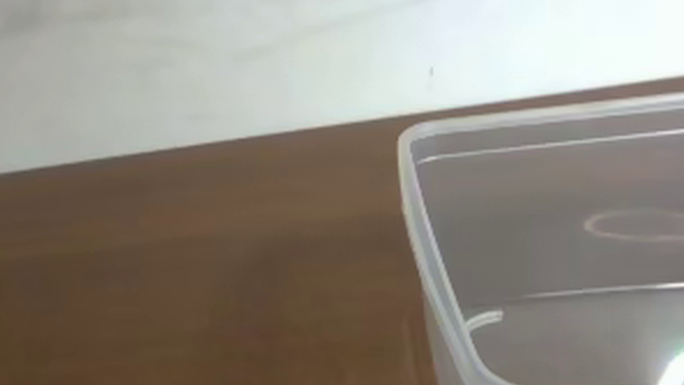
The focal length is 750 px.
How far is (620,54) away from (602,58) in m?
0.014

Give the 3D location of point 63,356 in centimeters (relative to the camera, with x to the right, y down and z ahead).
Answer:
(-15.0, 8.8, 38.1)

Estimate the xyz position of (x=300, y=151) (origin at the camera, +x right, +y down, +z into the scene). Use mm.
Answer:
(-34, -31, 587)

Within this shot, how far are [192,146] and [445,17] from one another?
0.221m

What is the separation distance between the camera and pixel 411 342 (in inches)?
14.81

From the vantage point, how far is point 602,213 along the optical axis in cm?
38.2

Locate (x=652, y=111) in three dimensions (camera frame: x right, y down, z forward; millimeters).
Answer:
(134, -34, 361)

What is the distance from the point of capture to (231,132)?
2.026ft

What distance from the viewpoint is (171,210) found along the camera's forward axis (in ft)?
1.701

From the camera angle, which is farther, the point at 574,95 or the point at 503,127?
the point at 574,95

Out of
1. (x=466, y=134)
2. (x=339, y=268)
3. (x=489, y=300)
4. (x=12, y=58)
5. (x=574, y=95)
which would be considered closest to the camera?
(x=466, y=134)

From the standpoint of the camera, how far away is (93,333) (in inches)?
15.60

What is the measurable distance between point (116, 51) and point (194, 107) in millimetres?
75

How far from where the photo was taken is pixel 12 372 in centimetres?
37.1

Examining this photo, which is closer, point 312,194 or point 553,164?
point 553,164

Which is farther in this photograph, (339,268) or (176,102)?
(176,102)

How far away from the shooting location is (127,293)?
42.9 cm

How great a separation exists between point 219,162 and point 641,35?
1.113 feet

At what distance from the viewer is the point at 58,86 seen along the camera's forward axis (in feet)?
1.900

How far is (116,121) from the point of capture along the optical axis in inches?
23.57

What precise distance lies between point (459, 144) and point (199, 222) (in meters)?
0.212

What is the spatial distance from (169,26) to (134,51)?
34 mm

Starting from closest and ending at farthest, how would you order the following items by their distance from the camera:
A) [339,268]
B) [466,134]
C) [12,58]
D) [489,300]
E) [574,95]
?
1. [466,134]
2. [489,300]
3. [339,268]
4. [12,58]
5. [574,95]
